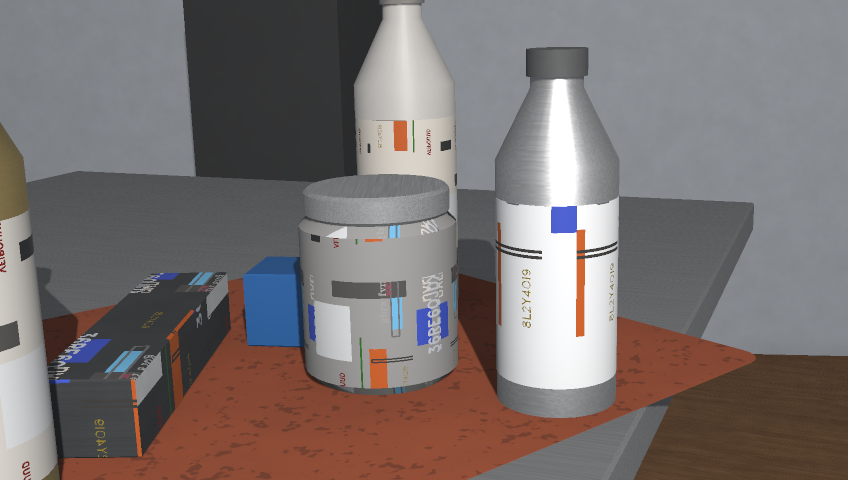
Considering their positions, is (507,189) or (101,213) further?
(101,213)

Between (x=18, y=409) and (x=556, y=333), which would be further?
(x=556, y=333)

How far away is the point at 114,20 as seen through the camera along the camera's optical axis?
292.9 centimetres

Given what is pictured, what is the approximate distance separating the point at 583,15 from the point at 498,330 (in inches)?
92.27

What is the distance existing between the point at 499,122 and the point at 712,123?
1.870 ft

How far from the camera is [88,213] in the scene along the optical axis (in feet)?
3.472

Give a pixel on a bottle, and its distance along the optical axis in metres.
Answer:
(556, 246), 0.487 metres

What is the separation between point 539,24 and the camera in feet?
9.066

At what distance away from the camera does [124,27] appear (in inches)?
115.34

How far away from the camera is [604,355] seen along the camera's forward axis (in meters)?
0.508

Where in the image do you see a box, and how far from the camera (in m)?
(136, 364), 0.485 m

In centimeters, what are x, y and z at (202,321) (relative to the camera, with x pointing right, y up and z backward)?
(-12.6, -4.7, -58.8)

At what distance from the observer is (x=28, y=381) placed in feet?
1.346

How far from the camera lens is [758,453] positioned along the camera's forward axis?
7.394 ft

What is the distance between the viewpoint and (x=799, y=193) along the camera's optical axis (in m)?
2.765

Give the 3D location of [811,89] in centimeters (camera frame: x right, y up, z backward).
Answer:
(101.6, 39.5, -270.1)

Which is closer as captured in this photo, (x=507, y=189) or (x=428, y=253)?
(x=507, y=189)

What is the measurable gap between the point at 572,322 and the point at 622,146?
2374 millimetres

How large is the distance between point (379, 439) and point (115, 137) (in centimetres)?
269.9
